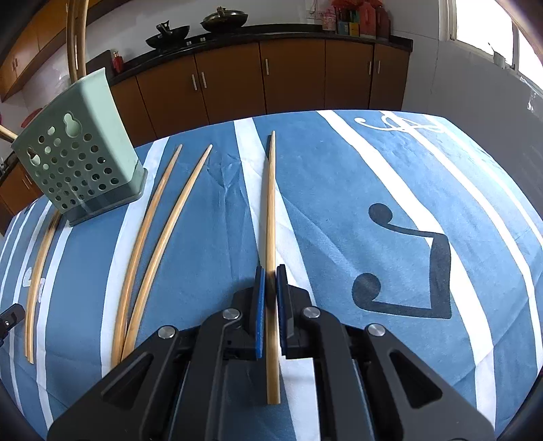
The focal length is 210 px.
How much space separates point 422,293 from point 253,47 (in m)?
1.305

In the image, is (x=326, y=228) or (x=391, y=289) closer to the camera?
(x=391, y=289)

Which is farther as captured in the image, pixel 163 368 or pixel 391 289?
pixel 391 289

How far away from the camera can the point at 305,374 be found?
8.9 cm

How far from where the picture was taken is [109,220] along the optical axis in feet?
0.572

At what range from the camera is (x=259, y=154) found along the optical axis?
21.8 centimetres

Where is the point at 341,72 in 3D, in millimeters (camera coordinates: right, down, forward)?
(464, -977, 1071)

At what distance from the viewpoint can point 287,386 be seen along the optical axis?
0.085 m

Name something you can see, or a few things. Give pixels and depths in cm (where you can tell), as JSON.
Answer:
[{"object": "single chopstick", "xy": [270, 210], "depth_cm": 16.2}, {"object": "holder", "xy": [81, 152]}]

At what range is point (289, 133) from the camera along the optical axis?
24.7cm

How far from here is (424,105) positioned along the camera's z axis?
3.521 ft

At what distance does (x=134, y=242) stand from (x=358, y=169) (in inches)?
8.78

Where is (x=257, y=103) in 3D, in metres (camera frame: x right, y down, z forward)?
(-0.087, -0.738, 1.176)

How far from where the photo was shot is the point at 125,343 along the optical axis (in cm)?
9.7

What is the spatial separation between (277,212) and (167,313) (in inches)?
4.35

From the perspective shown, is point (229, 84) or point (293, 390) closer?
point (293, 390)

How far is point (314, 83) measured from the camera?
1.127 metres

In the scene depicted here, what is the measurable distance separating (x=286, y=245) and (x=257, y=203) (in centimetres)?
4.8
